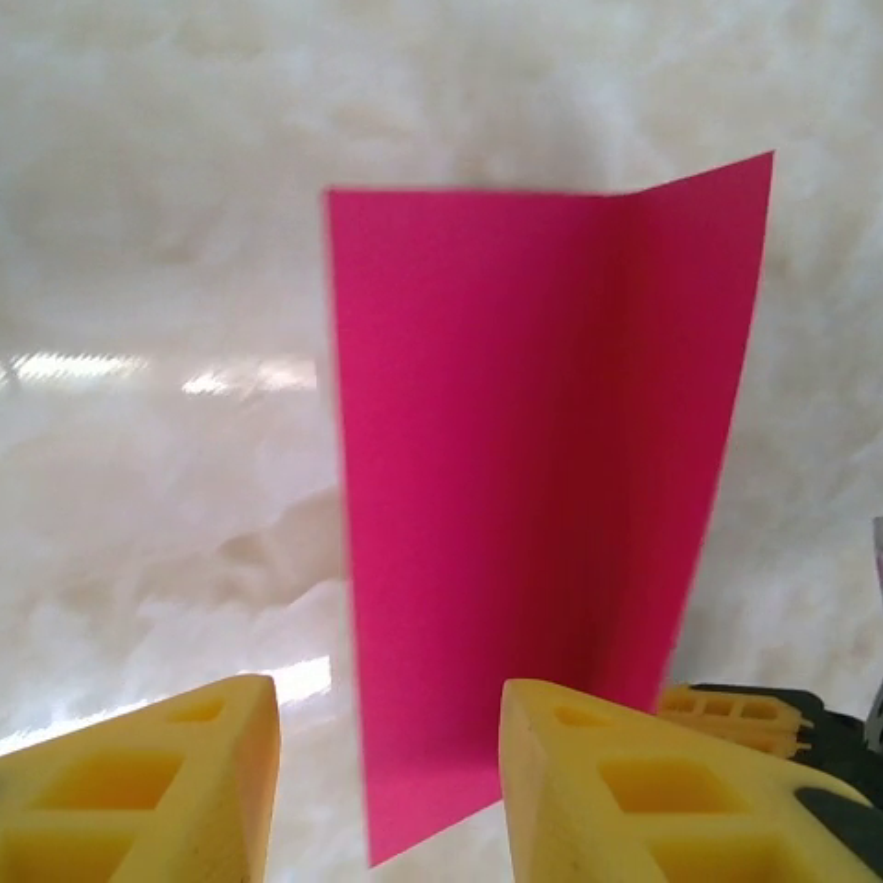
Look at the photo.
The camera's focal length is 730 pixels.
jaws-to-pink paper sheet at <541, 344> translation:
2in right, 0in up, 5in forward.
